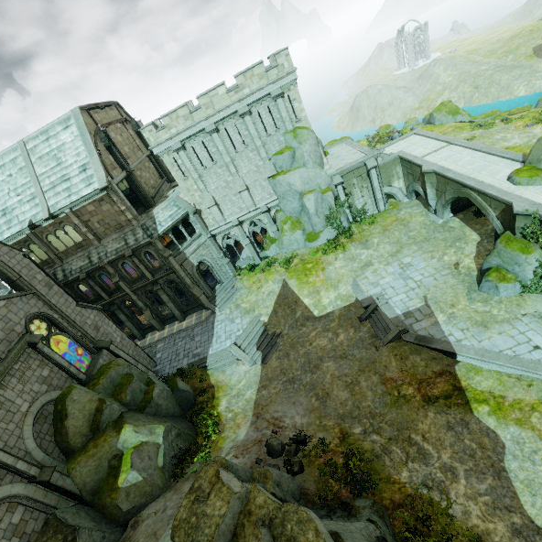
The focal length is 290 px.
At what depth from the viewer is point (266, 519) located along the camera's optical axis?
9.85m

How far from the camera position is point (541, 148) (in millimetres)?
17899

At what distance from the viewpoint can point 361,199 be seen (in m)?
30.3

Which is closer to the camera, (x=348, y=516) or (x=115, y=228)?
(x=348, y=516)

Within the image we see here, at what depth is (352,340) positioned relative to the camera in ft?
71.3

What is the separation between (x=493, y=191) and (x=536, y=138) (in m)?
18.6

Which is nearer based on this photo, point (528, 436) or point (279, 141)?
point (528, 436)

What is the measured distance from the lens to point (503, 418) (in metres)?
14.8

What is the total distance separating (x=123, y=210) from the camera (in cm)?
2560

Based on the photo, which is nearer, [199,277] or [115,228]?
[115,228]

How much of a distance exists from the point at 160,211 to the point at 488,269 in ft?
86.2

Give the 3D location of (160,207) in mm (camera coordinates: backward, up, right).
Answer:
(-27660, 6069, -10518)

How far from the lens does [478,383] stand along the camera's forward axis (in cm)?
1623

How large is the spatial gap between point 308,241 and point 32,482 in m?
25.5

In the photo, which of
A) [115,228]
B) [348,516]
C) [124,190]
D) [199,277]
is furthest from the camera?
[124,190]

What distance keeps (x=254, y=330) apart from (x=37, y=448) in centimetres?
1557

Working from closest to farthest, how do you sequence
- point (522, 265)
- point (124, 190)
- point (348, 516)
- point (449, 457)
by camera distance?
1. point (348, 516)
2. point (449, 457)
3. point (522, 265)
4. point (124, 190)

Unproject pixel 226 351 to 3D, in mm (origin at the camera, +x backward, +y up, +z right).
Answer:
(-25036, -6822, -3817)

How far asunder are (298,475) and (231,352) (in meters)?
11.1

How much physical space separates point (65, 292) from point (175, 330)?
36.6 feet

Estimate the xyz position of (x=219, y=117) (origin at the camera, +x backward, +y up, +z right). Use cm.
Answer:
(-2501, 1321, -447)

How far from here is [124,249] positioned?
26538mm

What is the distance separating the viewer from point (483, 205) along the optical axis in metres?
19.8
